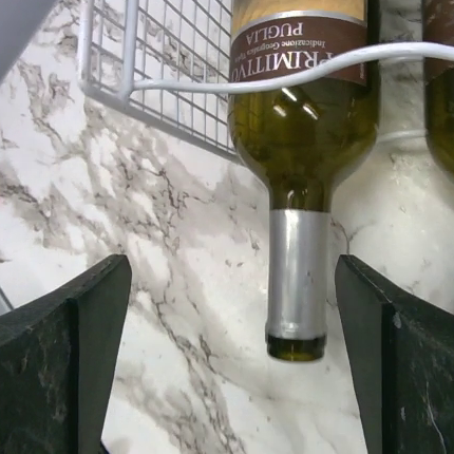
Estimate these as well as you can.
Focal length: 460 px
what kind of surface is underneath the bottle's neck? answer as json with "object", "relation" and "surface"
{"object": "bottle neck", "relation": "above", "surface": "white marble-patterned surface with grey-brown veins"}

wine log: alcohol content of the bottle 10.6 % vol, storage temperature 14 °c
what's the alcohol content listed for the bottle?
10.6 % vol

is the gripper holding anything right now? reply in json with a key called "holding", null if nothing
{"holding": null}

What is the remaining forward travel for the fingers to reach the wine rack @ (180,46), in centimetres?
~18.2 cm

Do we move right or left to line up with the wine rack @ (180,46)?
left

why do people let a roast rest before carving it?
resting helps the meat hold on to its juices so it stays moist when you slice it.

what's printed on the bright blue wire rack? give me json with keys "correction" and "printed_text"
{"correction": "the wire rack is white, not blue", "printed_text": null}

